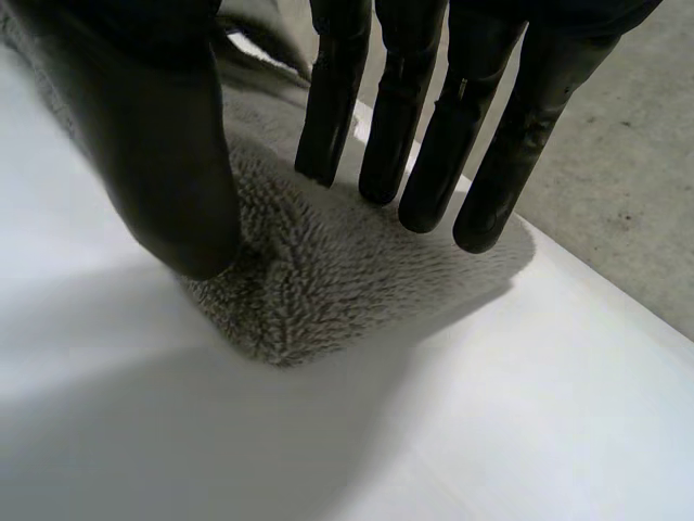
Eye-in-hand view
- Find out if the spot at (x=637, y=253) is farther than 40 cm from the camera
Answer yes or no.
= yes
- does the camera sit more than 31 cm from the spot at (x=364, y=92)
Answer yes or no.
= yes
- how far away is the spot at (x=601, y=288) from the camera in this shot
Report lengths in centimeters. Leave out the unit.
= 51.1
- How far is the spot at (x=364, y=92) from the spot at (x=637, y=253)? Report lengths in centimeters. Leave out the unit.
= 48.0
